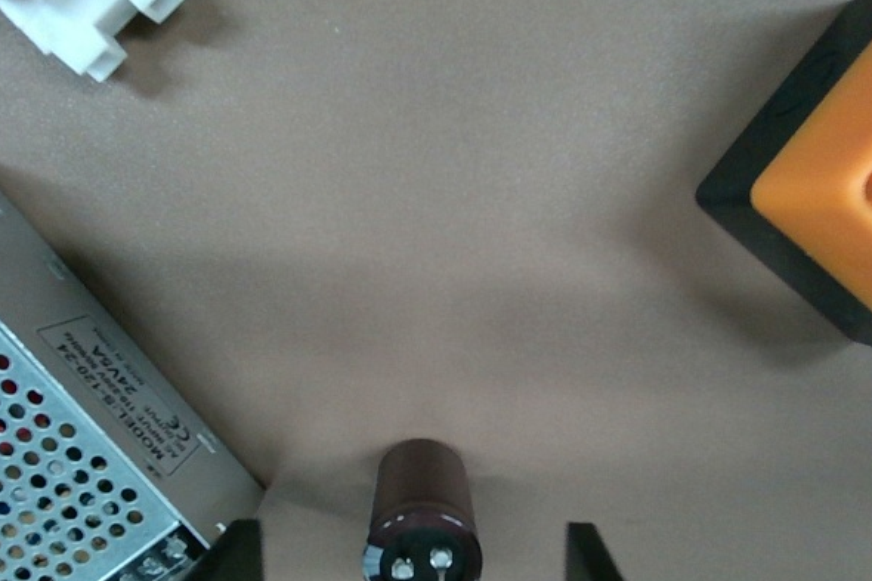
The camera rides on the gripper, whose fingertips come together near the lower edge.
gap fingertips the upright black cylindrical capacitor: 3 cm.
